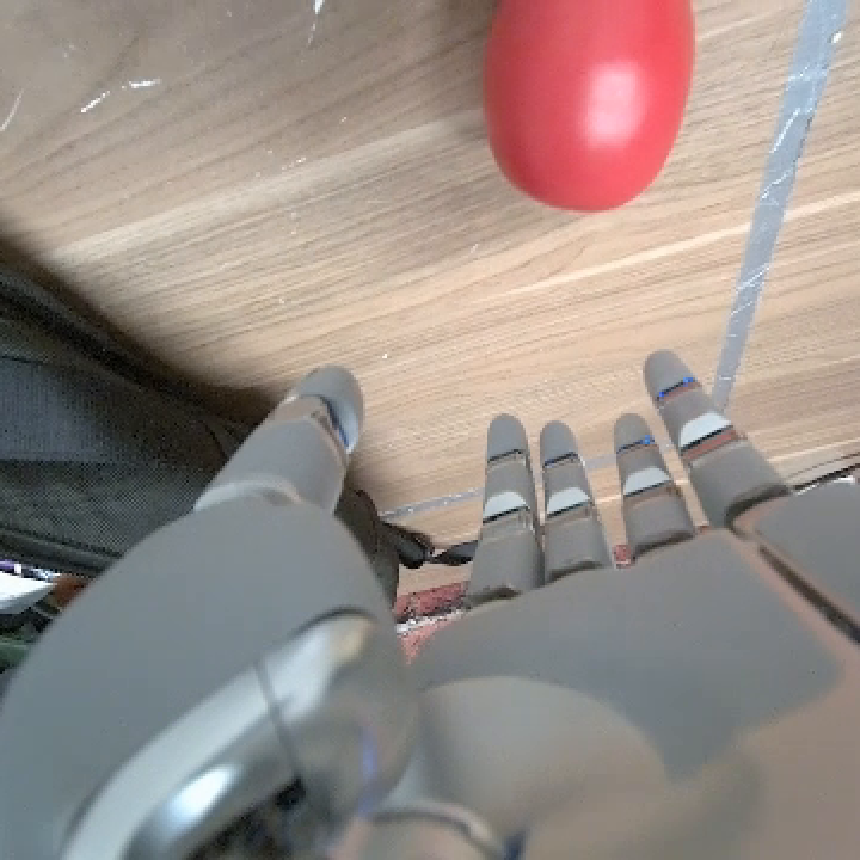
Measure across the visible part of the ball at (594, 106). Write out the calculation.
Actual size ~ 6.6 cm
Opposite edges: (483, 106), (684, 106)
Size in pixels = 684 - 483 = 201 px
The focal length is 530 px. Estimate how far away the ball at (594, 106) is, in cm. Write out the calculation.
Depth = focal length * actual size / size in pixels = 530 * 6.6 / 201 = 17.4 cm
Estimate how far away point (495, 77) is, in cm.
17.4
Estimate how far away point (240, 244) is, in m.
0.269
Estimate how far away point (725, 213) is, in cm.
29.7
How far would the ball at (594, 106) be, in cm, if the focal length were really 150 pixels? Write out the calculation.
Depth = focal length * actual size / size in pixels = 150 * 6.6 / 201 = 4.9 cm
